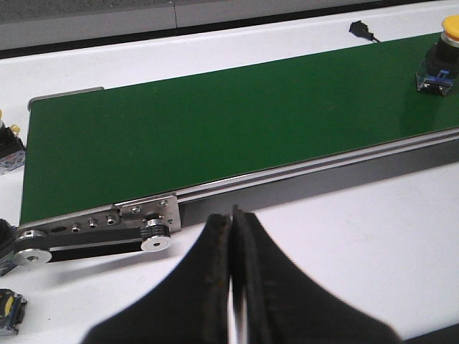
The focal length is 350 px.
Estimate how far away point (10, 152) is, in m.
0.39
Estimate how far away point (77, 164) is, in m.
0.33
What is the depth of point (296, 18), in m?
0.61
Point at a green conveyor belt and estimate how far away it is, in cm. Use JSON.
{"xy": [117, 145], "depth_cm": 34.2}
